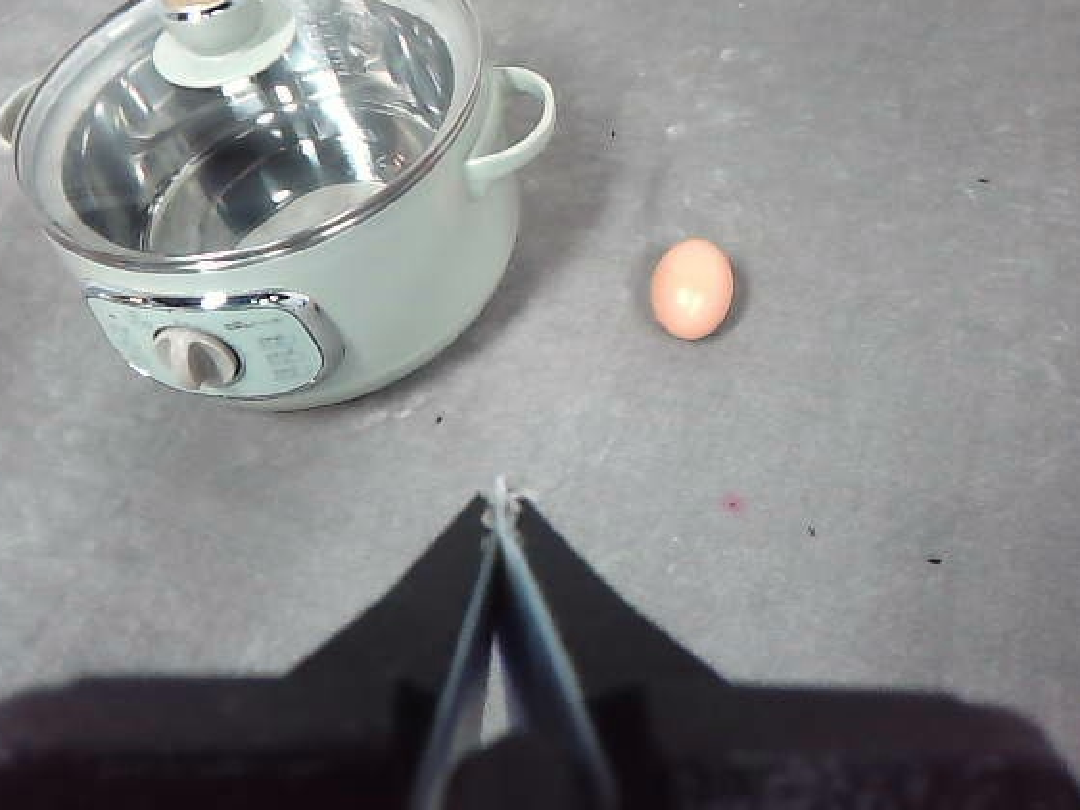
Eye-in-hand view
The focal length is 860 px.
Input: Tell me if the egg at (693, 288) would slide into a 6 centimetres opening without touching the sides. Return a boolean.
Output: True
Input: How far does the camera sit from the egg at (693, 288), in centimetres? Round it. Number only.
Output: 45
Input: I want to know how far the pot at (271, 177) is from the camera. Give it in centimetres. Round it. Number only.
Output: 54
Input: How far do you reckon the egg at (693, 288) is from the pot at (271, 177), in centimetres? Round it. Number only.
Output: 27
